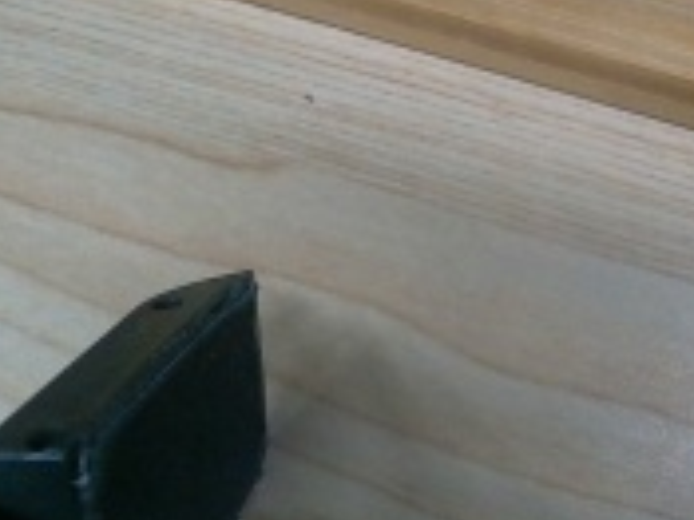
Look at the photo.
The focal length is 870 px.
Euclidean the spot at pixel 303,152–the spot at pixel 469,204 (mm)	26
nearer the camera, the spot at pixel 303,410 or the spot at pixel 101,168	spot at pixel 303,410
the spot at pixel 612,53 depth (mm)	115
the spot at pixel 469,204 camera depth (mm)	118
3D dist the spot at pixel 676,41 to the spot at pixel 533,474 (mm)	62
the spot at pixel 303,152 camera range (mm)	127
